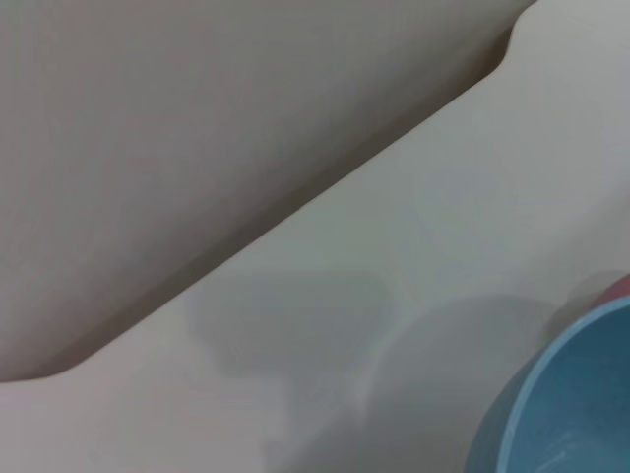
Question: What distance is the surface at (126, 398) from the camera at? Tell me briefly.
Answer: Somewhere near 30.2 cm.

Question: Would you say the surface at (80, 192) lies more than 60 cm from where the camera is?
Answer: Nope

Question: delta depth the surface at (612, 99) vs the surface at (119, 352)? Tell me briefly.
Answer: The surface at (612, 99) is farther by 5.5 cm.

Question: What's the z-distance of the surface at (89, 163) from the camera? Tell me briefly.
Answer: The camera is 25.9 cm from the surface at (89, 163).

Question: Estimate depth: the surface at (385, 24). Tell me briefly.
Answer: I'd estimate 32.9 cm.

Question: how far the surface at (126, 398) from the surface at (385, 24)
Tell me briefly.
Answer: About 23.9 cm.

